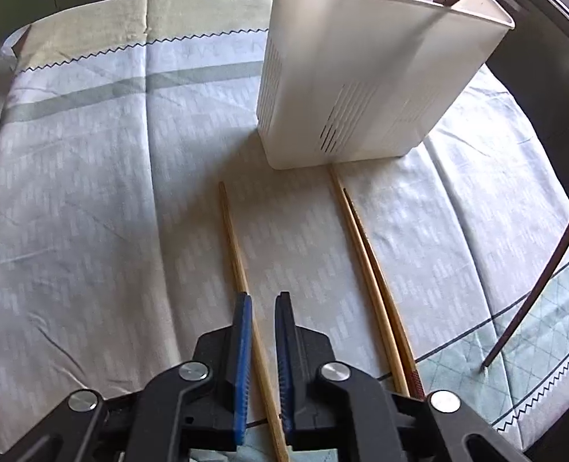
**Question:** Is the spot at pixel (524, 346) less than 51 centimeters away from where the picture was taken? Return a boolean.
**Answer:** true

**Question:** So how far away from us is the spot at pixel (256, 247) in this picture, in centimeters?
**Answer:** 24.0 centimeters

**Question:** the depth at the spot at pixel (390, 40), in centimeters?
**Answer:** 15.6 centimeters

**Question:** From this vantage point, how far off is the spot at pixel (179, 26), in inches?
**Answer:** 12.6 inches

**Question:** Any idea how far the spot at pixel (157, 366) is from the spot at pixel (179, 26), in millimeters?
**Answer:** 329 millimeters

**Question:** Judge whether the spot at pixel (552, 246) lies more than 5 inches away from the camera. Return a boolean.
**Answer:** true

